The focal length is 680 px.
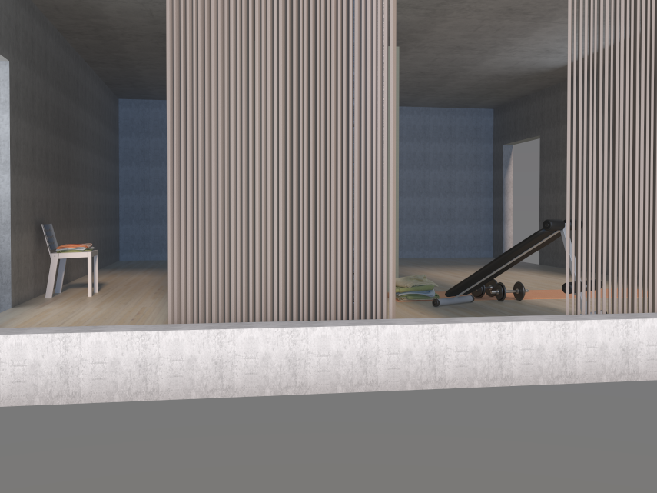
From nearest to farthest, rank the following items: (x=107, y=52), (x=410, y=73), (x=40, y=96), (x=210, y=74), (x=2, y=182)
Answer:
1. (x=210, y=74)
2. (x=2, y=182)
3. (x=40, y=96)
4. (x=107, y=52)
5. (x=410, y=73)

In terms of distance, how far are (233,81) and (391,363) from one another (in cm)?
154

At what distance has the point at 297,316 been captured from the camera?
3374mm

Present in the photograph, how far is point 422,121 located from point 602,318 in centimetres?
942

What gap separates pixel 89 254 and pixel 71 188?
1.83 meters

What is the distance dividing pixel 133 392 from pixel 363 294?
1176mm

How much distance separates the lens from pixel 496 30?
7261 mm

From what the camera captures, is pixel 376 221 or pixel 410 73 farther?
pixel 410 73

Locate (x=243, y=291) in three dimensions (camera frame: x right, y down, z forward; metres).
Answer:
(-0.41, 0.22, 3.31)

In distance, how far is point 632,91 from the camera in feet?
11.7

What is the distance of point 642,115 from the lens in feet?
11.8

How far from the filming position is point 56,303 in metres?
6.03

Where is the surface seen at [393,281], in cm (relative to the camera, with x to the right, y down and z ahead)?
(33, 17, 344)

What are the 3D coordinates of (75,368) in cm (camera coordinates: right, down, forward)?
(-111, 53, 300)

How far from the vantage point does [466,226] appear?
41.5 ft

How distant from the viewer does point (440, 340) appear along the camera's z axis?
3252 millimetres

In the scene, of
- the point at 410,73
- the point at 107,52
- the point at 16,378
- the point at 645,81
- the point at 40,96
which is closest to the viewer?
the point at 16,378

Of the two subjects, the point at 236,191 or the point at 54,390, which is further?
the point at 236,191

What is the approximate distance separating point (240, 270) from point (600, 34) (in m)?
2.23

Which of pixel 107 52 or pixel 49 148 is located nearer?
pixel 49 148

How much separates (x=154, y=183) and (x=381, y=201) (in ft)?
29.5

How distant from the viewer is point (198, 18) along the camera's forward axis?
322cm

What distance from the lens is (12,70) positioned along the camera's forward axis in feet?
18.8
